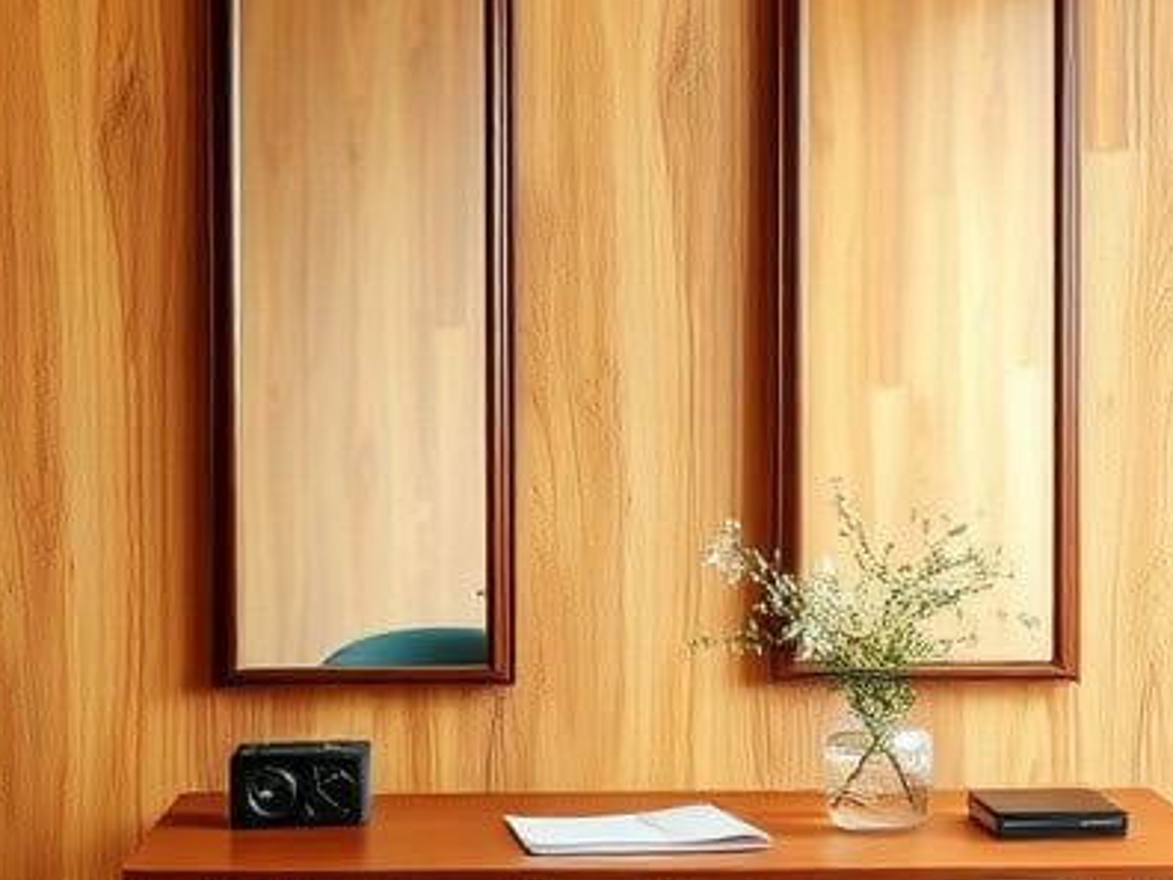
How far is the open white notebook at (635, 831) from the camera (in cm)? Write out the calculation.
Edge pixels: (514, 840), (760, 828)
Actual span ~ 27.5 cm
Apparent span = sqrt((760 - 514)**2 + (840 - 828)**2) = 246 px
Focal length ~ 2600 px
Depth = focal length * actual span / apparent span = 2600 * 27.5 / 246 = 290.7 cm
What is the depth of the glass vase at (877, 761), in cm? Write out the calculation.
Edge pixels: (848, 705), (848, 831)
Actual span ~ 14.7 cm
Apparent span = 831 - 705 = 126 px
Depth = focal length * actual span / apparent span = 2600 * 14.7 / 126 = 303.3 cm
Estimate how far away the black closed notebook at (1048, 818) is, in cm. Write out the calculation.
Edge pixels: (969, 815), (1129, 815)
Actual span ~ 17.6 cm
Apparent span = 1129 - 969 = 160 px
Depth = focal length * actual span / apparent span = 2600 * 17.6 / 160 = 286.0 cm
